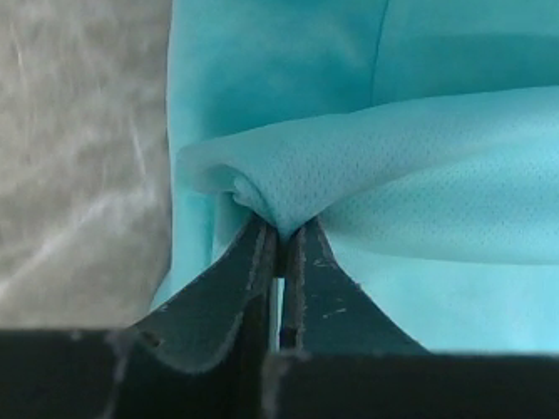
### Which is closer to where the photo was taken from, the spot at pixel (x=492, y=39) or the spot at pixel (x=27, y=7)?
The nearer to the camera, of the spot at pixel (x=492, y=39) and the spot at pixel (x=27, y=7), is the spot at pixel (x=27, y=7).

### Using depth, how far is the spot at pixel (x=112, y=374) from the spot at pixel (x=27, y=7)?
The direct distance between the spot at pixel (x=112, y=374) and the spot at pixel (x=27, y=7) works out to 144 mm.

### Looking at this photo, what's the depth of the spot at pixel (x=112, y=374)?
The distance between the lens and the spot at pixel (x=112, y=374) is 37 mm.

